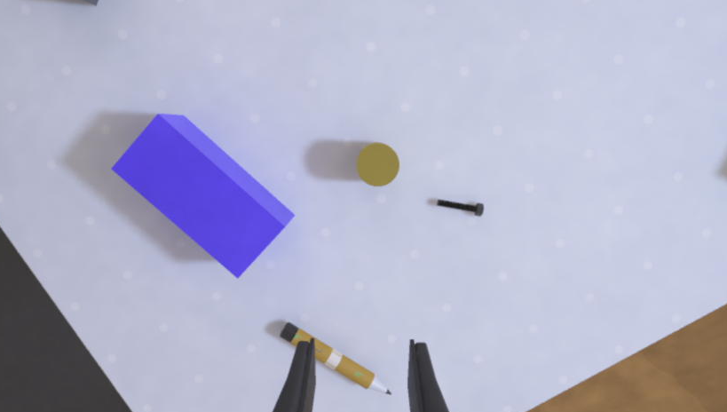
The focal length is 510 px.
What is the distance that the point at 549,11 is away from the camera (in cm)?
33.2

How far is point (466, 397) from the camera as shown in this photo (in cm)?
37.3

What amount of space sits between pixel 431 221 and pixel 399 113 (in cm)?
7.7

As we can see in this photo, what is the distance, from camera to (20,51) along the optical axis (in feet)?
1.112

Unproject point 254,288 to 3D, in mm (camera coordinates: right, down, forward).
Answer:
(-77, 58, 362)

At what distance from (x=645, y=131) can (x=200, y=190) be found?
29.2 cm

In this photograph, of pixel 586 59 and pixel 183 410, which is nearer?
pixel 586 59

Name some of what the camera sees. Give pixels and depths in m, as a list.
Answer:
- cylinder [377,164]: 0.317 m
- block [202,191]: 0.309 m
- bolt [462,207]: 0.345 m
- marker [335,360]: 0.357 m

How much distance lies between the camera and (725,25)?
332 mm

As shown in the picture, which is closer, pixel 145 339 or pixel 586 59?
pixel 586 59

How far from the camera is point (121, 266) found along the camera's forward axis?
36.0 centimetres

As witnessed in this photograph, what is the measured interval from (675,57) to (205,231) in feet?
1.055

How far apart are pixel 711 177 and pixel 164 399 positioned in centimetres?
41.4

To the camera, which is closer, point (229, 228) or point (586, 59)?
point (229, 228)

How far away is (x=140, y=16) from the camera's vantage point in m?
0.335

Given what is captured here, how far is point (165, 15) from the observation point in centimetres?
33.5

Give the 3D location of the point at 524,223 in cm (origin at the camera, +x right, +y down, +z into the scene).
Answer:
(11.1, 1.2, 35.3)

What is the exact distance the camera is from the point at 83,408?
49.08 inches
